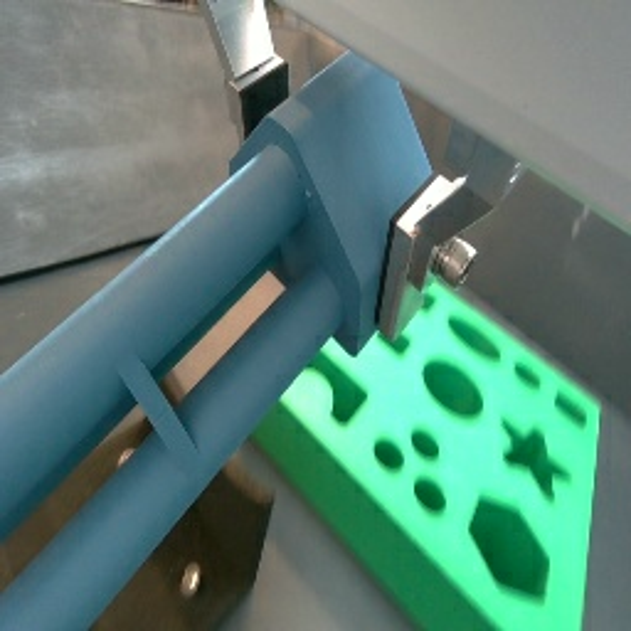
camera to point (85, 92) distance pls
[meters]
Roughly 0.394 meters.
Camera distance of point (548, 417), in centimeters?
Roughly 32.3 centimeters.
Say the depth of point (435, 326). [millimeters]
Around 365 millimeters.
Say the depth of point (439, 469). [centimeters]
About 26.0 centimeters.
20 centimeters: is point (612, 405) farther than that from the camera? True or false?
True.
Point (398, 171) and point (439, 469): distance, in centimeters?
The distance is about 18.3 centimeters.
